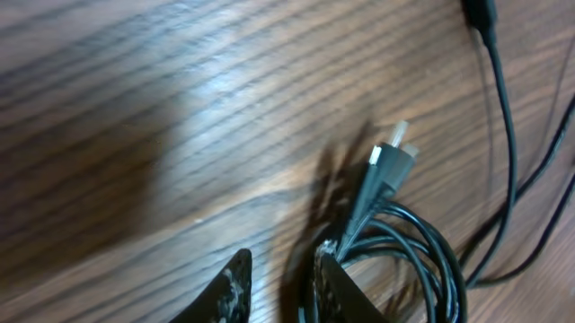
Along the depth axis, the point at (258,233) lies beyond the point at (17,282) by 0.03 m.
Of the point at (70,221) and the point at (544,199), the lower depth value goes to the point at (70,221).
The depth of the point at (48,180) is 0.09 m.
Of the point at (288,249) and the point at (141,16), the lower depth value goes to the point at (141,16).
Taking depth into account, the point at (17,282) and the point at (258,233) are 0.08 m apart.
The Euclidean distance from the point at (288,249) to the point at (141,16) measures 0.11 m.
